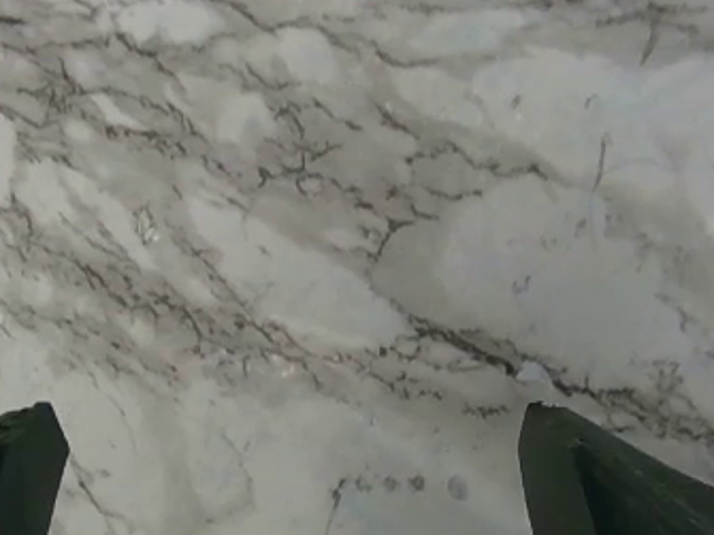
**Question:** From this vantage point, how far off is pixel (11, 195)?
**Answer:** The camera is 27.4 centimeters from pixel (11, 195).

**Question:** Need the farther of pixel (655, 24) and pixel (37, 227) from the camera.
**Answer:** Pixel (37, 227) is further.

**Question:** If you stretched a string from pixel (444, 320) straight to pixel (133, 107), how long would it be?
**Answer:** That's roughly 11.6 centimeters.

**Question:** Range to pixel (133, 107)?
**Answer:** Close to 25.7 centimeters.

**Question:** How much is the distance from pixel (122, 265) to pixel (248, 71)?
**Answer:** I'd say 7.2 centimeters.

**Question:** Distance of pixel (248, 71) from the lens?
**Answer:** It's roughly 24.4 centimeters from the lens.

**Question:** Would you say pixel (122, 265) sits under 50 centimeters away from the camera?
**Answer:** Yep

